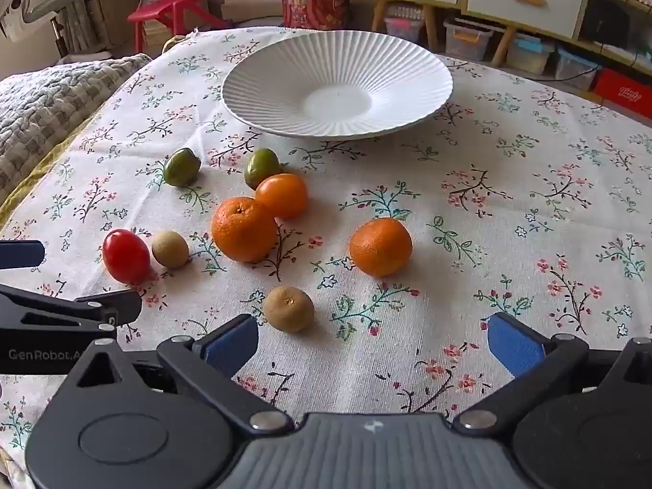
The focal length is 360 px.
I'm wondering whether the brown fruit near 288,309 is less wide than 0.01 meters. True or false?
false
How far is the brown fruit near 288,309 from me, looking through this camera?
about 176 millimeters
